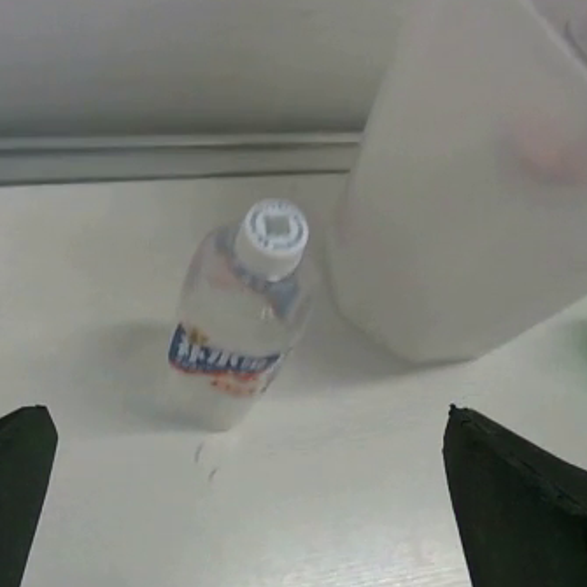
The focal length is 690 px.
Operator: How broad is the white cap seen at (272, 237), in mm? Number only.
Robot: 28
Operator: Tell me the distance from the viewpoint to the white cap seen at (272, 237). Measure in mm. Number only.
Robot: 298
